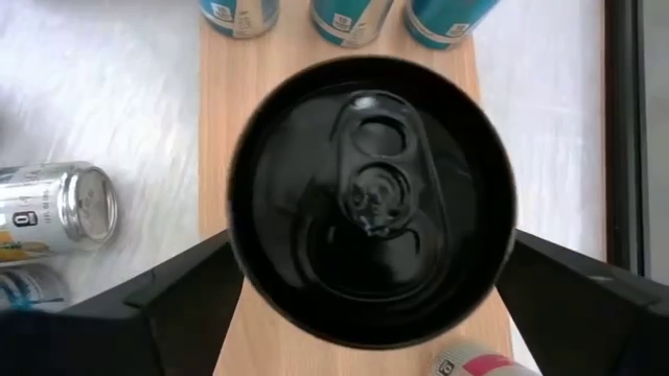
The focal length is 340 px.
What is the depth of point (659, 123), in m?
0.30
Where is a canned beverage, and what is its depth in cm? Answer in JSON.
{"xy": [33, 290], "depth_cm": 18.9}
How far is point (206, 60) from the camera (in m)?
0.22
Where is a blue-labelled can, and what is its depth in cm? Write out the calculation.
Position in the image: (243, 19)
Edges: (207, 19), (276, 19)
Size in pixels = 276 - 207 = 69 px
Real size ≈ 4.3 cm
Distance = focal length · real size / size in pixels = 340 · 4.3 / 69 = 21.2 cm
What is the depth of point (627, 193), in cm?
28.8
